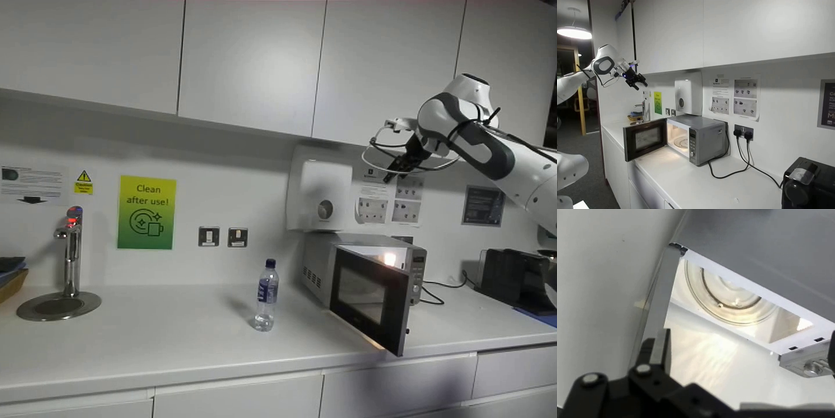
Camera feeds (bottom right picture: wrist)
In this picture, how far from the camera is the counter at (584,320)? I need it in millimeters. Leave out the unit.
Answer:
638
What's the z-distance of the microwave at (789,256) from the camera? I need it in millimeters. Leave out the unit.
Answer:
542
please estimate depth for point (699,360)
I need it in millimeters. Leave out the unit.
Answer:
689
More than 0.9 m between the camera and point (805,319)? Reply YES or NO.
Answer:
NO
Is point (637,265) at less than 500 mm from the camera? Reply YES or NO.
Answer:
NO
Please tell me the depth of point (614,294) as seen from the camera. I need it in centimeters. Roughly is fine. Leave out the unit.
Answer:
67
